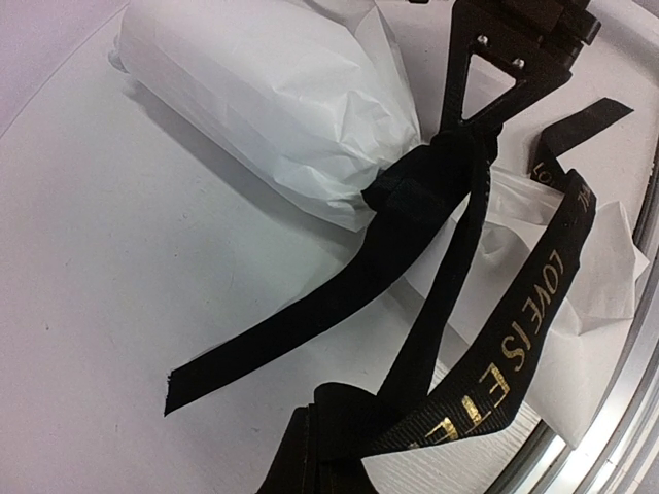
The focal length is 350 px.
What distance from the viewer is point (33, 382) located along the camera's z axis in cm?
23.3

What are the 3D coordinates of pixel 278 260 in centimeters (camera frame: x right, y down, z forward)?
(-2.8, 1.3, 23.2)

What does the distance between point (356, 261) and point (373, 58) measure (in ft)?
0.391

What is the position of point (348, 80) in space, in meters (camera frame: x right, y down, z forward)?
(0.013, -0.074, 0.151)

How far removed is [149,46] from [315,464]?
0.202 meters

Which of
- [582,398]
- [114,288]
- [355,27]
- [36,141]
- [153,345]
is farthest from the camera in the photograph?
[36,141]

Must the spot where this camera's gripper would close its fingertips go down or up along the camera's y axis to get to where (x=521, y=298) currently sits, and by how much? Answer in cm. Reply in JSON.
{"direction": "up", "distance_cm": 3.5}

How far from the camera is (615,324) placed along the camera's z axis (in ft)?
0.362

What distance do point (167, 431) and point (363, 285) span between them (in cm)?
17.0

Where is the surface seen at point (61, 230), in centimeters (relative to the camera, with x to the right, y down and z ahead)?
(-25.6, -1.1, 28.1)

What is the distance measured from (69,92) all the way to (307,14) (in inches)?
16.17

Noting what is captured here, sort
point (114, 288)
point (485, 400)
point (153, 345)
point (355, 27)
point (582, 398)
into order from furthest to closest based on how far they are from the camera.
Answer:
1. point (114, 288)
2. point (153, 345)
3. point (355, 27)
4. point (582, 398)
5. point (485, 400)

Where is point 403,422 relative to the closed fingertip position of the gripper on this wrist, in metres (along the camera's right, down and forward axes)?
(0.018, -0.011, -0.024)

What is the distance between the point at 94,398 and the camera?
21.9 centimetres

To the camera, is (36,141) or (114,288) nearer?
(114,288)

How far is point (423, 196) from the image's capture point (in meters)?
0.157

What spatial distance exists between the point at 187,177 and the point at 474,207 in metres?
0.221

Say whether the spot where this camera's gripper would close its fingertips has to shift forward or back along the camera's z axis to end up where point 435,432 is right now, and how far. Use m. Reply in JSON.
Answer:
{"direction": "back", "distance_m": 0.025}

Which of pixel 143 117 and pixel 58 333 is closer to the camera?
pixel 58 333

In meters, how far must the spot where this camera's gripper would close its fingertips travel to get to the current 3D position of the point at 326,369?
0.113

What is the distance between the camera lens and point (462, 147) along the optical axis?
16.3 centimetres

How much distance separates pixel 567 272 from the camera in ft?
0.339

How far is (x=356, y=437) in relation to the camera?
0.236 feet

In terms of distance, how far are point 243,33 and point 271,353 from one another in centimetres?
18.2

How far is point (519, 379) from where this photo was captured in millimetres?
77

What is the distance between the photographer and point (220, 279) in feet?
0.769

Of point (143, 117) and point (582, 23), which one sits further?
point (143, 117)
